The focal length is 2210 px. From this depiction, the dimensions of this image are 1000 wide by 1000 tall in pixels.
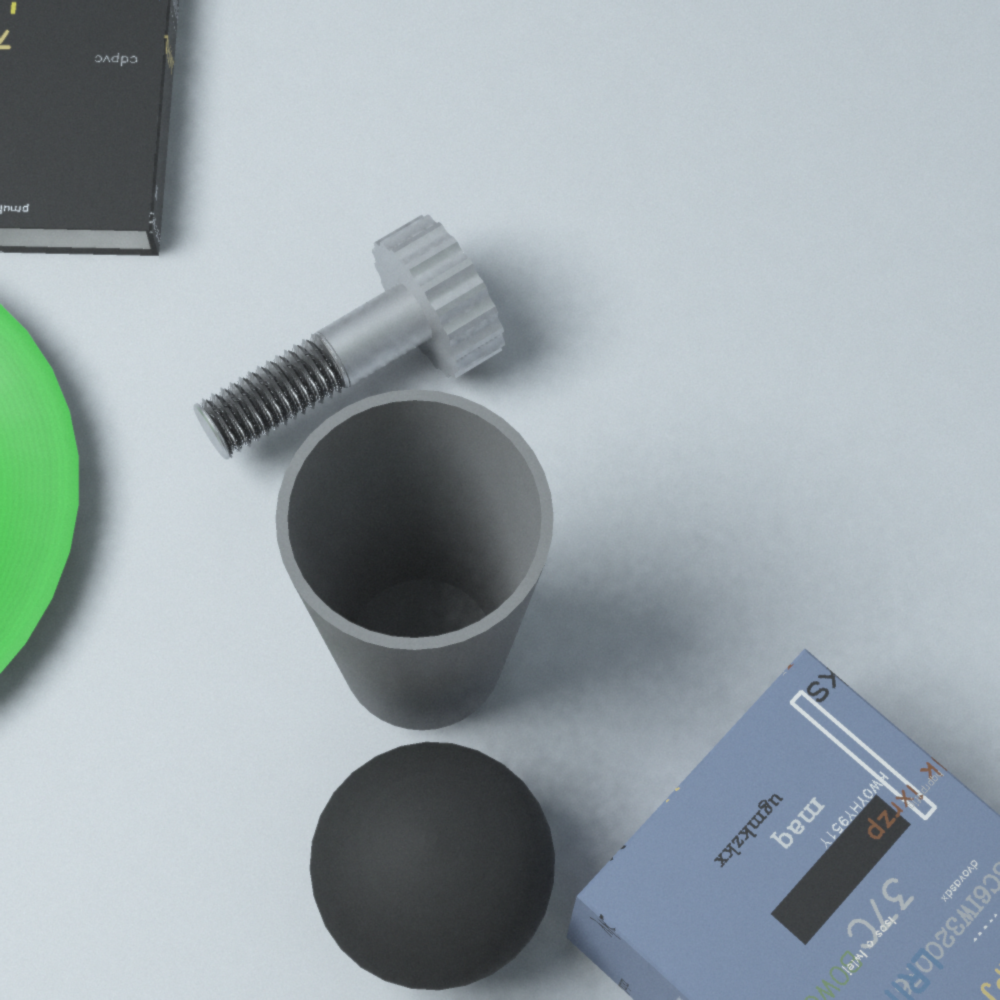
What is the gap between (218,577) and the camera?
0.664 m

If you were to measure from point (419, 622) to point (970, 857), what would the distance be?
0.177 meters

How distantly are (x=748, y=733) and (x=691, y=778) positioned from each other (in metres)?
0.020

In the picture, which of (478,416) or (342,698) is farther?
(342,698)

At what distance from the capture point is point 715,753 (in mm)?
583

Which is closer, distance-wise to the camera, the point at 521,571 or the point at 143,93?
the point at 521,571

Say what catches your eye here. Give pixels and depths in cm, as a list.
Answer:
- ball (432,866): 56.8 cm
- cup (416,548): 64.1 cm

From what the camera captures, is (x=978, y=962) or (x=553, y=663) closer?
(x=978, y=962)

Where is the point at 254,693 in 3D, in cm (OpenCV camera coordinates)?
(-7.3, 5.7, 65.2)

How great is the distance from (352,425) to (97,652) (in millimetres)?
138

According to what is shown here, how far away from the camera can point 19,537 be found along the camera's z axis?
65.5 cm

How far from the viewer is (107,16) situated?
0.714 m

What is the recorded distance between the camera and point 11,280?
0.699m

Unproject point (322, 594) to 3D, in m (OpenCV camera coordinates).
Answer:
(-0.048, 0.026, 0.602)

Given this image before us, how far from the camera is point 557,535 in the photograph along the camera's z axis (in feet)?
2.201

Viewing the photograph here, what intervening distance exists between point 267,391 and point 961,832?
0.236 meters

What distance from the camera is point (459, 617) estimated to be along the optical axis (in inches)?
25.86

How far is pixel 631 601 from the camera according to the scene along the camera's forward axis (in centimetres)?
66.4
